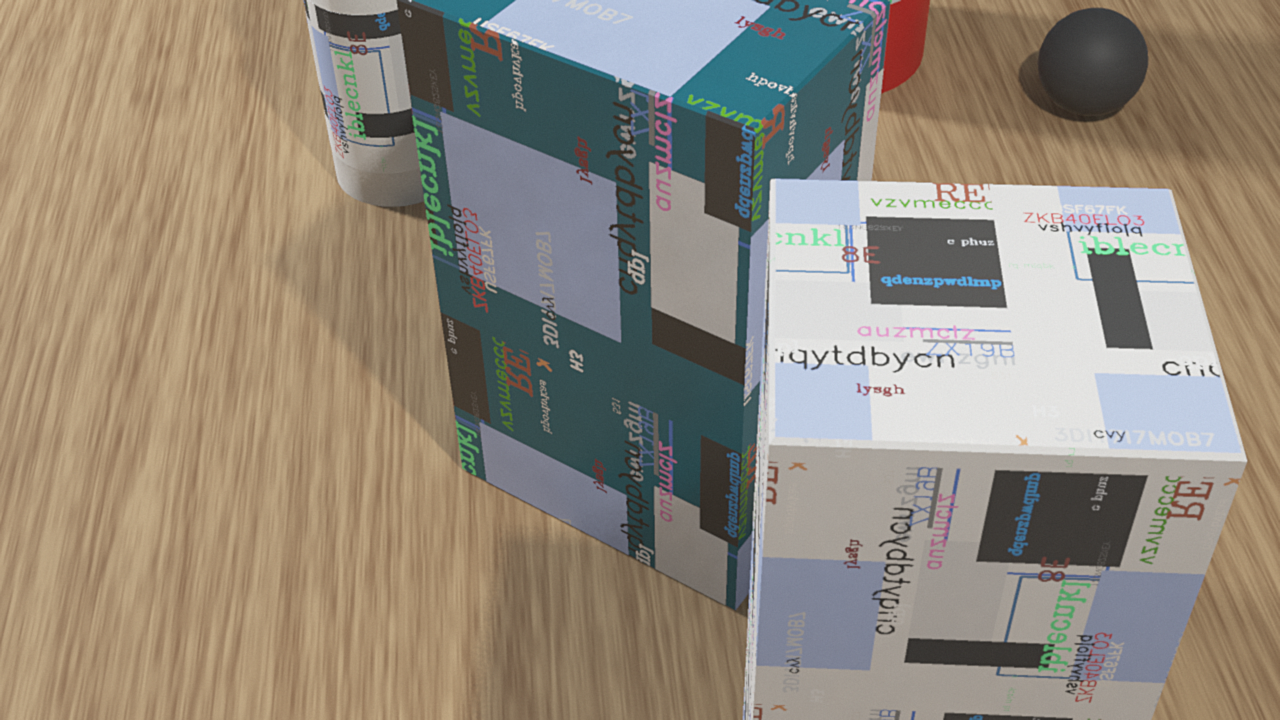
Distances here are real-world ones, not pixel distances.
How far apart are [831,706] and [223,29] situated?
1.570ft

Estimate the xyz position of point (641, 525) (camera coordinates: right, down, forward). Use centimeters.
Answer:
(0.0, 4.6, 44.4)

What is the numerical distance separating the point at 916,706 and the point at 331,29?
0.34m

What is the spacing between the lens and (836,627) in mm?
257

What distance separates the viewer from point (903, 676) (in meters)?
0.27

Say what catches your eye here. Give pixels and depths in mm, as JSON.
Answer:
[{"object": "box", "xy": [626, 242], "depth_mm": 374}]

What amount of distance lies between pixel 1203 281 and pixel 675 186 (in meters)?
0.26

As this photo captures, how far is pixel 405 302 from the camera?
1.761 feet

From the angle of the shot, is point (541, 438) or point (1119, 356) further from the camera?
point (541, 438)

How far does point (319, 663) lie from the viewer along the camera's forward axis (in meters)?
0.43

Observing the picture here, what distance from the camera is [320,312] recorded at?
21.01 inches

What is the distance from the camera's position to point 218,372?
0.51m

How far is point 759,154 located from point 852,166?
0.185 feet

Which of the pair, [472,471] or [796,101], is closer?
[796,101]

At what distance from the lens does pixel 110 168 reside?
592 mm

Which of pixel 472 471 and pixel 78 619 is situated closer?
pixel 78 619

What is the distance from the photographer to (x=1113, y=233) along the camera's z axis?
25.8 centimetres

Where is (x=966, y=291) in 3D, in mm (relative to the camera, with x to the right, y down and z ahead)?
(51, -11, 249)
